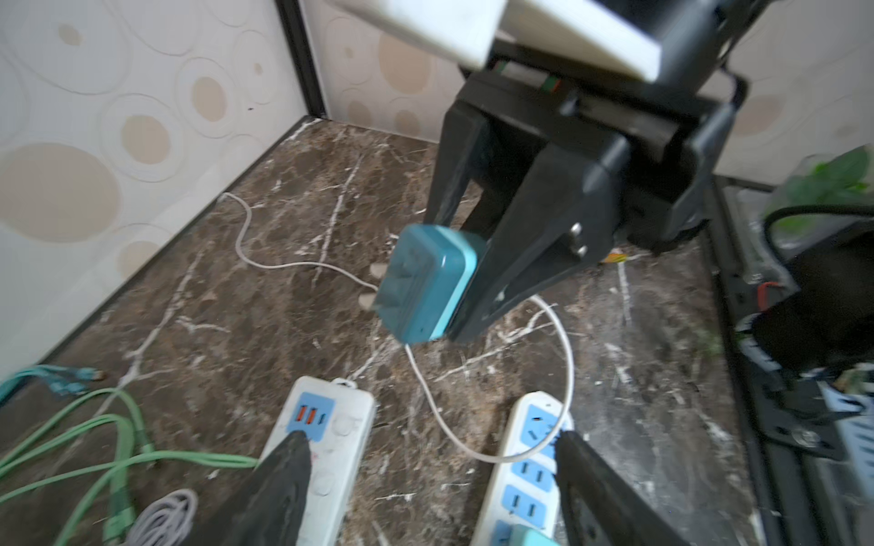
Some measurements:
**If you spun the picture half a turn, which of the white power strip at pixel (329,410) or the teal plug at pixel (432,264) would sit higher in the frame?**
the white power strip

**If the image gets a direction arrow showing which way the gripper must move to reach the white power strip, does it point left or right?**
left

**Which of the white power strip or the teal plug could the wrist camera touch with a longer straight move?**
the white power strip

